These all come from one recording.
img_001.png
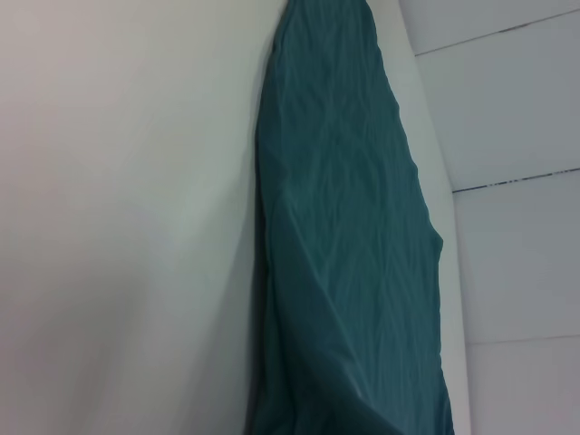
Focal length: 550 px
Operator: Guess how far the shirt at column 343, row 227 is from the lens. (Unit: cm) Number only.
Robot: 43.3
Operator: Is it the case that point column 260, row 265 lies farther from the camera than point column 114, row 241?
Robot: Yes.
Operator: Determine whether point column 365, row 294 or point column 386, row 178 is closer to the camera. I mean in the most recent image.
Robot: point column 365, row 294
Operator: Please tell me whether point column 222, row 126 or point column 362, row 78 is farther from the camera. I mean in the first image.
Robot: point column 362, row 78
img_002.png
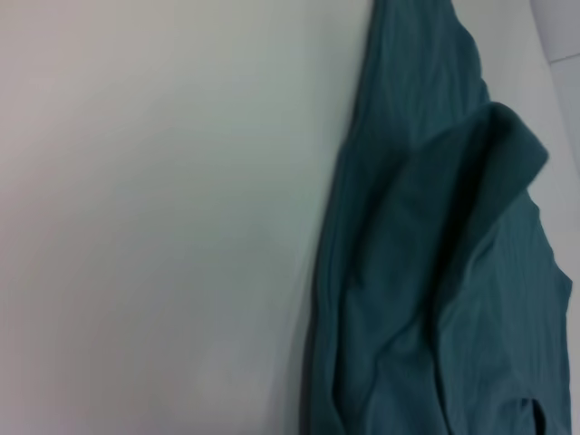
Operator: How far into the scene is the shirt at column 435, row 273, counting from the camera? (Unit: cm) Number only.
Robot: 25.0
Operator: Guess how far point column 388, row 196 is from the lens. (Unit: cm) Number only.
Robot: 25.1
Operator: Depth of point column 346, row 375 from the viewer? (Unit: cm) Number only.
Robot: 21.6
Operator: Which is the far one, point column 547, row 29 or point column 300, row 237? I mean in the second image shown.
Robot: point column 547, row 29
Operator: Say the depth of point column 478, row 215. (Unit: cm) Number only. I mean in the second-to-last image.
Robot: 120.3
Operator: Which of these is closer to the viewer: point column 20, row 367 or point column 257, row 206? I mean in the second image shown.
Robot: point column 20, row 367
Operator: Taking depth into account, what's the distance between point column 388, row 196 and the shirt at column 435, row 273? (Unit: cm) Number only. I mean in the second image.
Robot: 4.1
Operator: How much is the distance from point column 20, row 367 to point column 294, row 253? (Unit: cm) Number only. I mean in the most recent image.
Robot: 11.3
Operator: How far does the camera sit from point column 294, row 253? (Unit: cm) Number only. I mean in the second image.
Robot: 21.3
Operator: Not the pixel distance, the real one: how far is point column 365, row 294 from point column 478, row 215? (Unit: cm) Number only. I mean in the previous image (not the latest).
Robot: 82.8
